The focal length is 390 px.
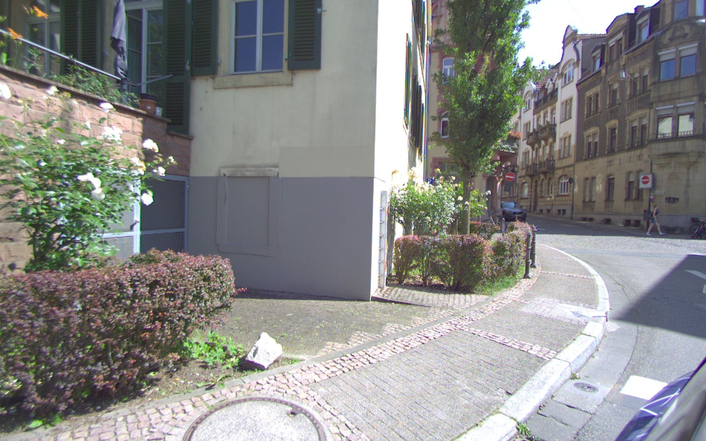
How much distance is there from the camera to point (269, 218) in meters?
5.89

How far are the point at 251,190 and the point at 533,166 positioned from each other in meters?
43.1

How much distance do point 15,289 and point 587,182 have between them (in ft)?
125

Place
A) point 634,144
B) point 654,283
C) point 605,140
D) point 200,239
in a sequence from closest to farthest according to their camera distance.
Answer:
point 200,239
point 654,283
point 634,144
point 605,140

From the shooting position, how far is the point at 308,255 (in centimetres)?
577

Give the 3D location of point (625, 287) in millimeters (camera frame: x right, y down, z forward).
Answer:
(5423, 1284, 7964)

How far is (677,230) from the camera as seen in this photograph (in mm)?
23863

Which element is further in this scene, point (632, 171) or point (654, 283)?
point (632, 171)

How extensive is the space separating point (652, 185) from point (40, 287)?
30942mm

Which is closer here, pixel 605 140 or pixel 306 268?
pixel 306 268

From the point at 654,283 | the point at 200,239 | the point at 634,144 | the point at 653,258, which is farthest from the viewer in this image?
the point at 634,144

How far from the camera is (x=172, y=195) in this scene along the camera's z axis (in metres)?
6.13

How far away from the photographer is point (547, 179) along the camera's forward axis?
4185 cm

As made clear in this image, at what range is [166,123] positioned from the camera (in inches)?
219

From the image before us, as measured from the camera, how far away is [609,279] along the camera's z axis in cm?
883

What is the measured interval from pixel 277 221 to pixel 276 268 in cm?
69

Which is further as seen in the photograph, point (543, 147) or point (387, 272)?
point (543, 147)

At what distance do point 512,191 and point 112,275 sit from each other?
5378 cm

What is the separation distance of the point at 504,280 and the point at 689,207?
23978mm

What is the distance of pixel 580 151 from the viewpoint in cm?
3466

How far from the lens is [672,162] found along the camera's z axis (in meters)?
24.0

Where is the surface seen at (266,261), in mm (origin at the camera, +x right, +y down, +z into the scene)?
(-1324, 595, 5901)

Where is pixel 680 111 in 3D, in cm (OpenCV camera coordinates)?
(1923, -615, 2349)
